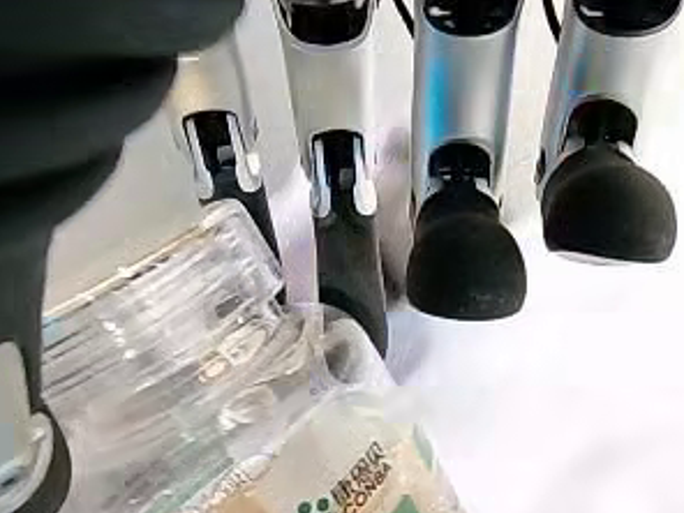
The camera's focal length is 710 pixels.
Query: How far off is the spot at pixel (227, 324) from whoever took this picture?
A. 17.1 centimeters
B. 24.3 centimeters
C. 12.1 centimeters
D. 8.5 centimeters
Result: D
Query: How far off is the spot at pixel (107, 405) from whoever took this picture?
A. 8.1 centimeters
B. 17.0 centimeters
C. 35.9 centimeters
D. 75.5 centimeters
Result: A
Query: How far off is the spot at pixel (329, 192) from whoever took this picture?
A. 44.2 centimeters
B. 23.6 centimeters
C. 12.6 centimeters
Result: C
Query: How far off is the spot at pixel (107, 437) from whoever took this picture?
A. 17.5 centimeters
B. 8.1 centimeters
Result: B
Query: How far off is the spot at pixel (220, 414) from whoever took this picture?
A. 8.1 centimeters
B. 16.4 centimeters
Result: A
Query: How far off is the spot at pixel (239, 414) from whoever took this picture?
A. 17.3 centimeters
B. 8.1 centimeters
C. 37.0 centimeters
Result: B
